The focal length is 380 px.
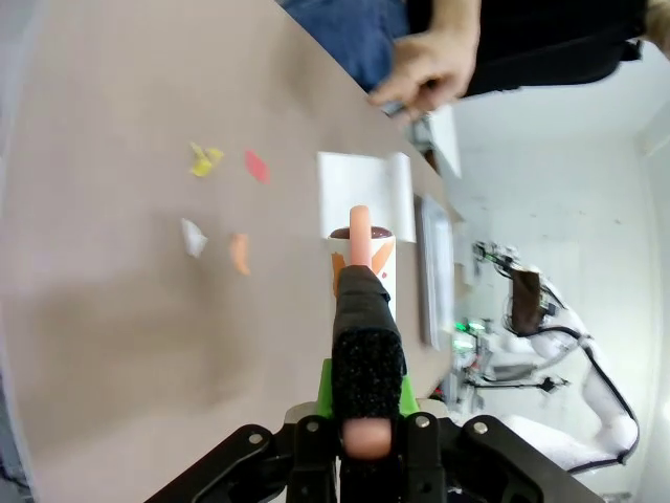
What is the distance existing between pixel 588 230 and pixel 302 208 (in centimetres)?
418.2

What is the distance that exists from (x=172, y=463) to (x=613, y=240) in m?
4.46

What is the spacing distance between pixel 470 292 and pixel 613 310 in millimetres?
1848

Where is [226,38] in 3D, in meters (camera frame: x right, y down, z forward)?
(-0.098, -0.198, 0.293)

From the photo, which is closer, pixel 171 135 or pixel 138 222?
pixel 138 222

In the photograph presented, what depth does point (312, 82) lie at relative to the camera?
1.431ft

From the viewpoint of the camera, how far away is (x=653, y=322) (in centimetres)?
305.4

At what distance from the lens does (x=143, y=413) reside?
0.21 meters

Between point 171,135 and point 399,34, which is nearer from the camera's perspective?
point 171,135

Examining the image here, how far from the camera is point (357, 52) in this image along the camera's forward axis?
0.67m

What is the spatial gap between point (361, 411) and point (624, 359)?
4540 mm

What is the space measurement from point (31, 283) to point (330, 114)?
0.41 m

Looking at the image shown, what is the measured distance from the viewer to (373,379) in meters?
0.10

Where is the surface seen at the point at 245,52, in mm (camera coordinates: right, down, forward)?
(-86, -194, 318)

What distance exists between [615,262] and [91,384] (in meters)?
4.48

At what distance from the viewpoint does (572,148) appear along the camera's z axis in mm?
3586

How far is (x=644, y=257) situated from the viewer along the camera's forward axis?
124.69 inches

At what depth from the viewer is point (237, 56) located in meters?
0.31

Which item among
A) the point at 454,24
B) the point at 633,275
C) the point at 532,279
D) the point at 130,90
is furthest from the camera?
the point at 633,275

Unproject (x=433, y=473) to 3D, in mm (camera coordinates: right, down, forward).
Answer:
(24, 52, 79)

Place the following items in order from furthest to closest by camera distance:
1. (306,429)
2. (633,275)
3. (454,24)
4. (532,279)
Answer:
(633,275) > (532,279) > (454,24) > (306,429)

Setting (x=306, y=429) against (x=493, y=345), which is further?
(x=493, y=345)

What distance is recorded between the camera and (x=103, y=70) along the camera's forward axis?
18.6 cm
